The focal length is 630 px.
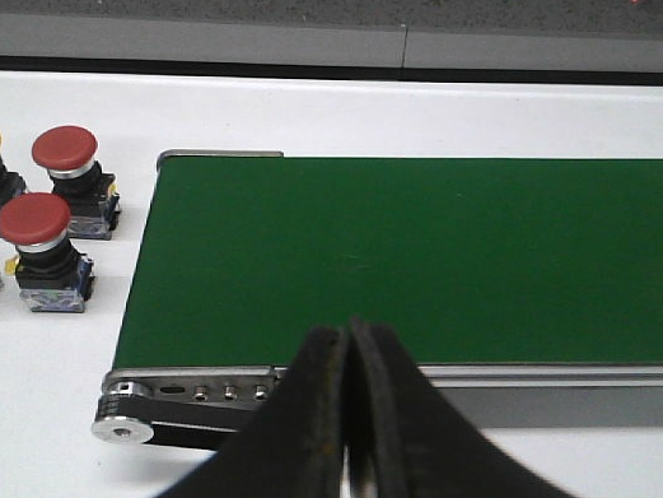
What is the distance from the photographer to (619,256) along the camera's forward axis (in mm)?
359

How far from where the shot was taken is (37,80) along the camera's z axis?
0.552 metres

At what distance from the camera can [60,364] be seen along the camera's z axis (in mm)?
380

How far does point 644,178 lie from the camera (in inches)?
15.75

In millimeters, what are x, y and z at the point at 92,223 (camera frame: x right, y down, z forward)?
(-161, -17, 428)

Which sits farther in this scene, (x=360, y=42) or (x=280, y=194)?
(x=360, y=42)

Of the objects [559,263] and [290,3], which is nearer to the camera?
[559,263]

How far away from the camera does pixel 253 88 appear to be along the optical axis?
0.557 metres

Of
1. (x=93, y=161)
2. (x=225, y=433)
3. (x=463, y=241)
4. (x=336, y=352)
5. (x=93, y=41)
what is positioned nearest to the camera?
(x=336, y=352)

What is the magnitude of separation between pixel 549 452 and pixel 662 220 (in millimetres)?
154

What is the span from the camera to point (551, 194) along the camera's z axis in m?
0.389

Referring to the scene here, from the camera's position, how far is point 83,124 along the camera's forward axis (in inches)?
20.37

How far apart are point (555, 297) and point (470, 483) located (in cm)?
29.5

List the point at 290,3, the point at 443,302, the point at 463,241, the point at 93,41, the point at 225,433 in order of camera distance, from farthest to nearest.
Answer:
the point at 93,41 → the point at 290,3 → the point at 463,241 → the point at 443,302 → the point at 225,433

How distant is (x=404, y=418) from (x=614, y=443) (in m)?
0.334

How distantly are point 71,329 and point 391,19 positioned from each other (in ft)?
1.136

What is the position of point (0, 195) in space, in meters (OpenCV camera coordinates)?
(-0.215, -0.035, 0.415)

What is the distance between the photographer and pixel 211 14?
519 mm

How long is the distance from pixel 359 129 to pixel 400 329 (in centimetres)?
24.9

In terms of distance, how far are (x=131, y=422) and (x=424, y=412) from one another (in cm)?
23.8

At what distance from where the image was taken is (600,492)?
345mm

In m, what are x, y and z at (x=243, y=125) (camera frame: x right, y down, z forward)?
(-0.074, -0.104, 0.525)

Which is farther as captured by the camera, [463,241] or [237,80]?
[237,80]
